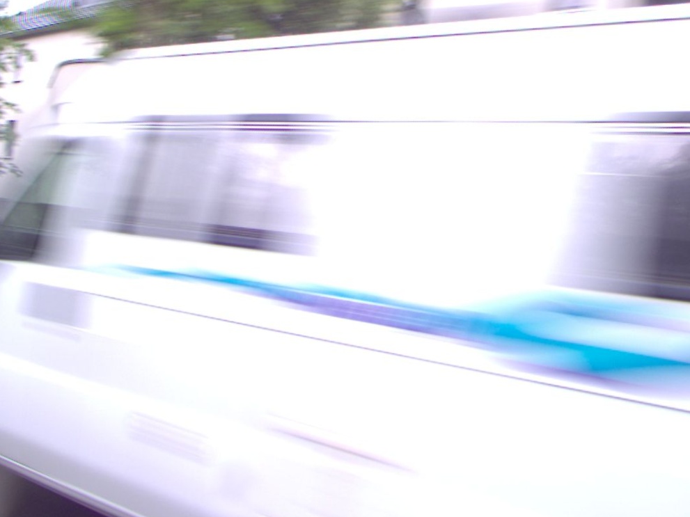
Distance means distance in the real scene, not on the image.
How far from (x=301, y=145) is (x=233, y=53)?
0.63 meters

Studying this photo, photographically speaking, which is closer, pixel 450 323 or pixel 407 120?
pixel 450 323

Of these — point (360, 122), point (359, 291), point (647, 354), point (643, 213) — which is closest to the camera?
point (647, 354)

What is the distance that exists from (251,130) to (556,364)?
1481 millimetres

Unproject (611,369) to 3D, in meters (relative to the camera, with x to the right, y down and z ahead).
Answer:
(0.73, 0.30, 1.87)

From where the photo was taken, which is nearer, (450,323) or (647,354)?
(647,354)

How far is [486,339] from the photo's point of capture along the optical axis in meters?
2.08

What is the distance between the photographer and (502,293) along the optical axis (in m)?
2.11

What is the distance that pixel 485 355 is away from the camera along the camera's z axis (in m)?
2.07

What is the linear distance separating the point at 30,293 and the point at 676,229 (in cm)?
322

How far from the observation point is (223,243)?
108 inches

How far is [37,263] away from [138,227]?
125cm

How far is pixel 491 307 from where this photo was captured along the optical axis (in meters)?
2.11

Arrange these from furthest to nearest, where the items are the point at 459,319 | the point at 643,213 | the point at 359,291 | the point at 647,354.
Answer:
the point at 643,213
the point at 359,291
the point at 459,319
the point at 647,354

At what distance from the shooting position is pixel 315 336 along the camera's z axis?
2386 millimetres

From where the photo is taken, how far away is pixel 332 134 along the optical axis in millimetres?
2547

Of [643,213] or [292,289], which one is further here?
[643,213]

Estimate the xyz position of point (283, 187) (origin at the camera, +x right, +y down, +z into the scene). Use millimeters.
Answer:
(-242, -264, 2675)

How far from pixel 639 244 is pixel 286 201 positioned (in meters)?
2.04

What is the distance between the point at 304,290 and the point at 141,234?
94 cm

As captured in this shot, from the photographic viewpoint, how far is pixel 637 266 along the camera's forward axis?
11.8ft

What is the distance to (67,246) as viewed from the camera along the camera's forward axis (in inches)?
125

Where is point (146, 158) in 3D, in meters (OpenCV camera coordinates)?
(-0.89, -0.43, 3.11)
